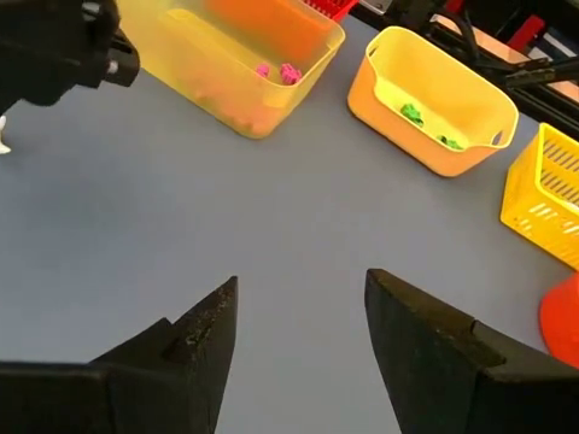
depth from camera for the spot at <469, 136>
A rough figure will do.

0.44 m

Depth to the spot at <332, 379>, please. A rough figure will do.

0.25 m

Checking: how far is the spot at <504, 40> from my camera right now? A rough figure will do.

0.81 m

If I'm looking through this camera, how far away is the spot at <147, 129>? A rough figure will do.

0.30 m

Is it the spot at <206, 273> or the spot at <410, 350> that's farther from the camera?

the spot at <206, 273>

